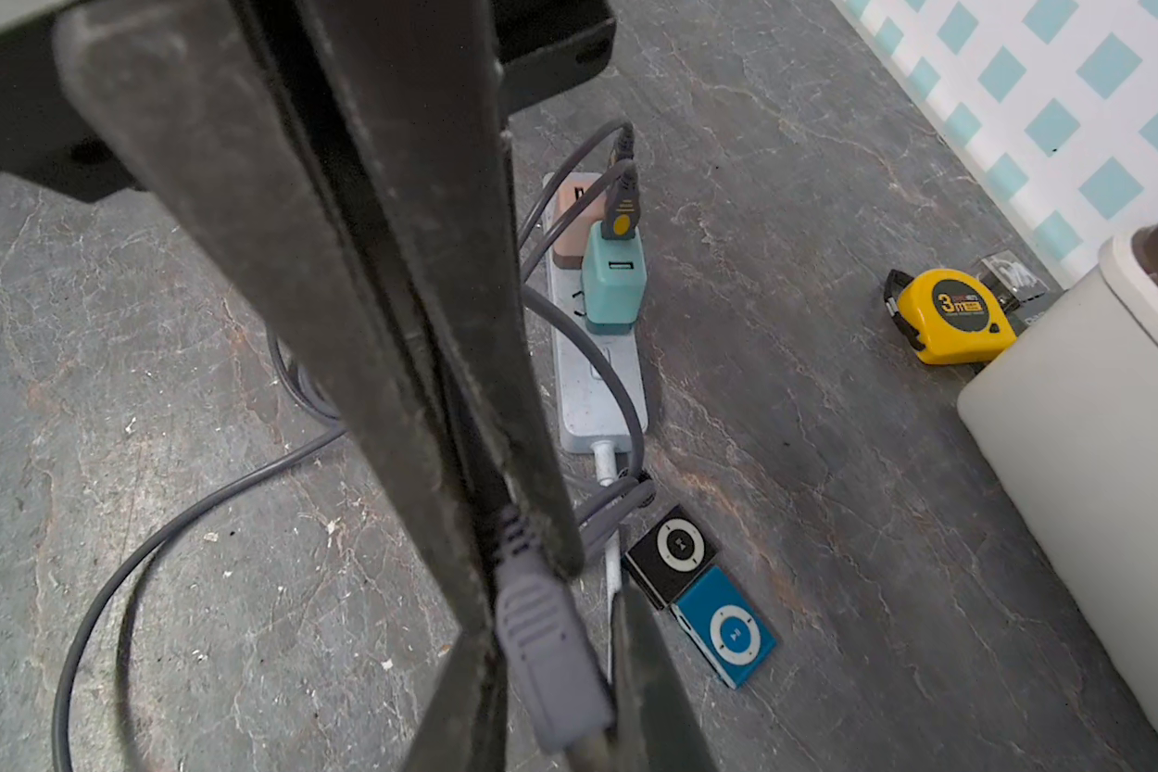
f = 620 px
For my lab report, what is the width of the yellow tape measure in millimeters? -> For the yellow tape measure, the width is 67 mm.
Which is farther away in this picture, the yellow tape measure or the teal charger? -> Between the yellow tape measure and the teal charger, the object deeper in the scene is the yellow tape measure.
